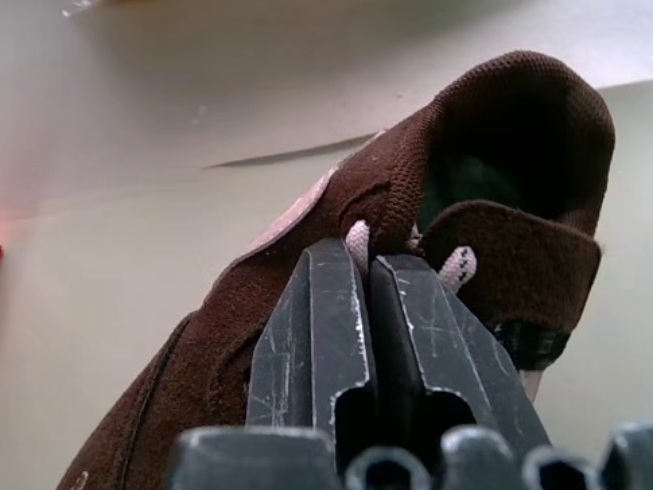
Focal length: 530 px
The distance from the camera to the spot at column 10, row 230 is 9 inches.
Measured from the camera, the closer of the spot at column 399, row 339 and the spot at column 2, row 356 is the spot at column 399, row 339.
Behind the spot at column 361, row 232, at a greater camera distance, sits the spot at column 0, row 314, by 4 inches.
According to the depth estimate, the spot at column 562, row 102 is 4 inches from the camera.
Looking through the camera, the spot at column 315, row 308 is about 3 inches away.
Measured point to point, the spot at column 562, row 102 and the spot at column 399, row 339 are 3 inches apart.
